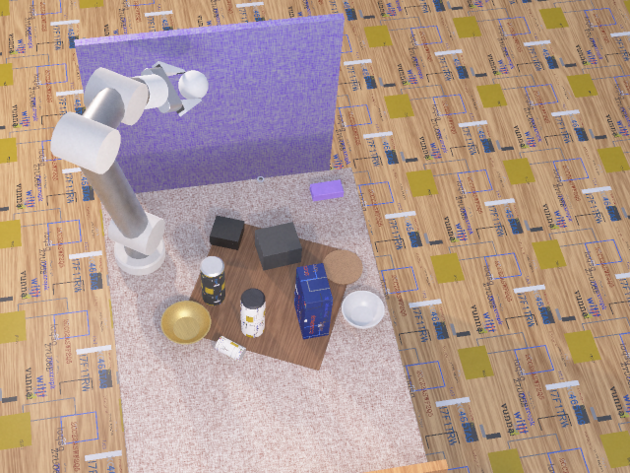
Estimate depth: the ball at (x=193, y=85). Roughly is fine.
Close to 246cm.
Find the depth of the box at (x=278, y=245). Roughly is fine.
Roughly 255cm.
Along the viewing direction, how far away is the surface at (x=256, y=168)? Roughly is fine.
Maybe 310cm.
